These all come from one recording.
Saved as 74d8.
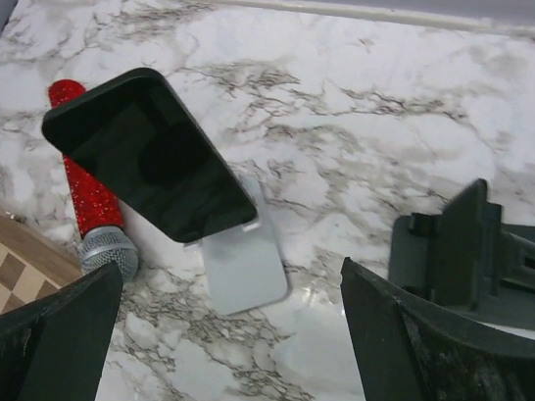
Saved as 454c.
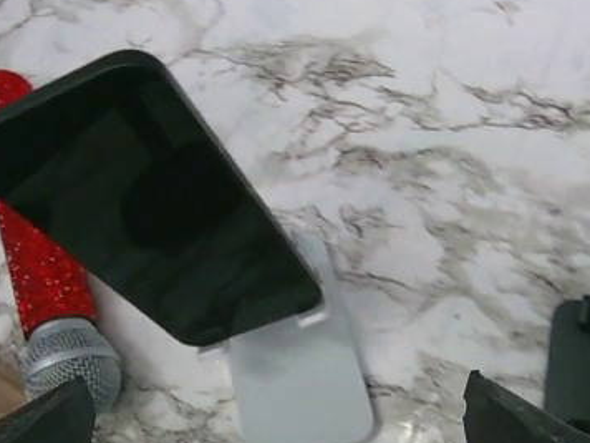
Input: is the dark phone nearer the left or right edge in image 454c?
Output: Left
